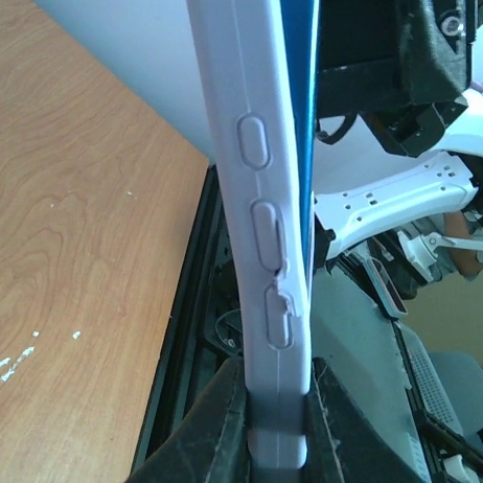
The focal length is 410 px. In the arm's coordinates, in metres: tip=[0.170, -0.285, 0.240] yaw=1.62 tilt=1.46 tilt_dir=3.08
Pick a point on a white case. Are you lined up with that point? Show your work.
White case: pixel (234, 15)
Spot straight below the gripper: below the picture
Offset right in the picture ≈ -0.058 m
Offset up in the picture ≈ 0.000 m
Picture right, in the arm's axes = (cos(yaw), sin(yaw)) = (cos(1.62), sin(1.62)) = (-0.049, 0.999)
Picture up, in the arm's axes = (-sin(yaw), cos(yaw)) = (-0.999, -0.049)
Move = offset right × picture right + offset up × picture up = -0.058 × (-0.049, 0.999) + 0.000 × (-0.999, -0.049) = (0.003, -0.058) m
New position = tip + move = (0.170, -0.285) + (0.003, -0.058) = (0.173, -0.343) m
Distance to move = √(0.003² + (-0.058)²) = 0.058 m
Lined up (within 0.02 m)? 0.058 ≥ 0.02, so no
